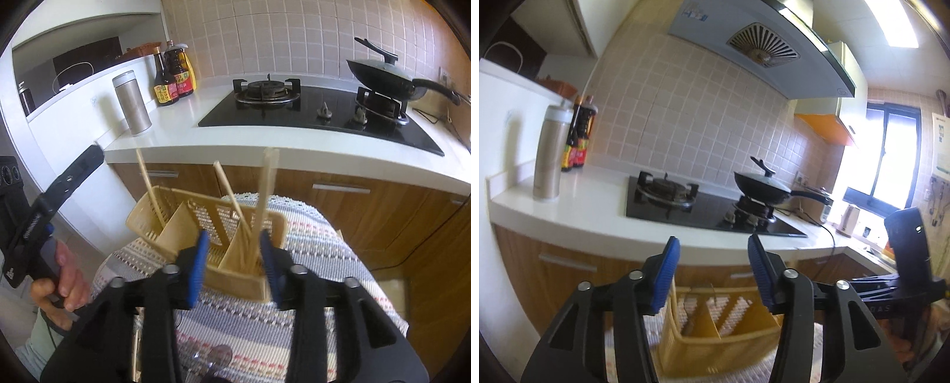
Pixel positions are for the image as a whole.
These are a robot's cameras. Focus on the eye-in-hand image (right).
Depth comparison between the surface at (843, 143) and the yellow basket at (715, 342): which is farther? The surface at (843, 143).
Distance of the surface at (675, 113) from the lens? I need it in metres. 0.811 m.
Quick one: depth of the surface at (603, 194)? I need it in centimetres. 44.0 cm.
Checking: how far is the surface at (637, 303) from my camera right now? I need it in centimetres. 6.3 cm.
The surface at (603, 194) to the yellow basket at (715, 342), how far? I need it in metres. 0.462 m.
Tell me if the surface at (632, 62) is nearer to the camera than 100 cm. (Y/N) Y.
